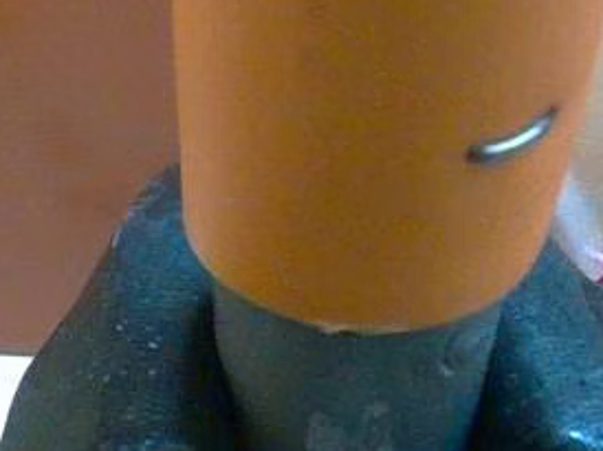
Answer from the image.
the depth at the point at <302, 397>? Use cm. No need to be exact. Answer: 6 cm.
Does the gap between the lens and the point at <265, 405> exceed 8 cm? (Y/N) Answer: N.
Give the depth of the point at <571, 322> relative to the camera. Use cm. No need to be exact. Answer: 7 cm.
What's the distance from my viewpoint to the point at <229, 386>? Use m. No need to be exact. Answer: 0.07 m.
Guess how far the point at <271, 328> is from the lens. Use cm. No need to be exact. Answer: 6 cm.
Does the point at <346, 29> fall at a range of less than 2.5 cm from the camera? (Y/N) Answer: N.
